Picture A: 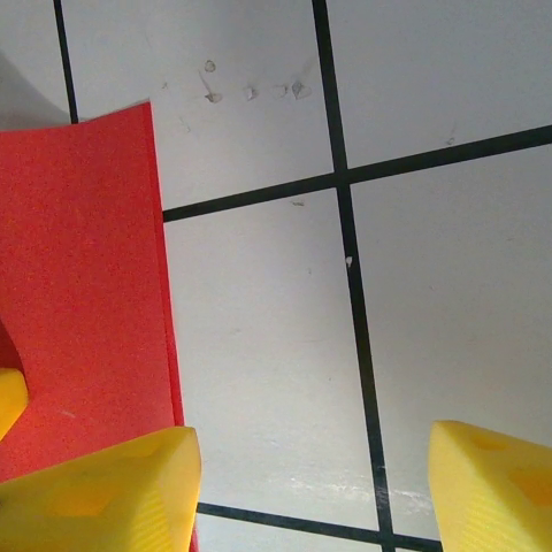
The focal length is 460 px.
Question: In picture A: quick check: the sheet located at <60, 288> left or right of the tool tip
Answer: left

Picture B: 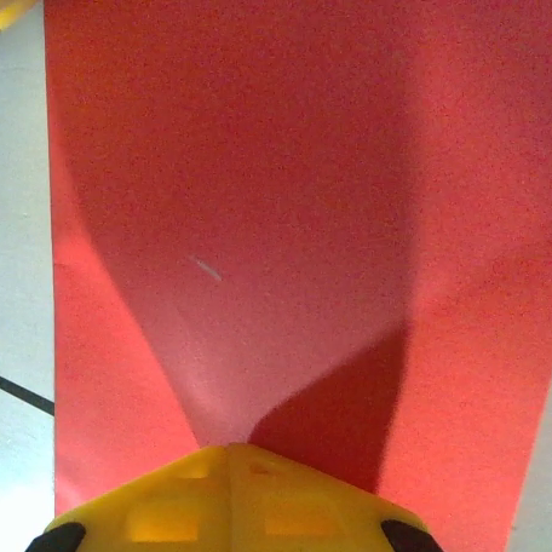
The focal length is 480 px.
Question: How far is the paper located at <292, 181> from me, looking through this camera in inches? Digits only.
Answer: 3.1

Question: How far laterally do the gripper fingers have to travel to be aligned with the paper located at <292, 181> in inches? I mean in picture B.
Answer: right: 0.4

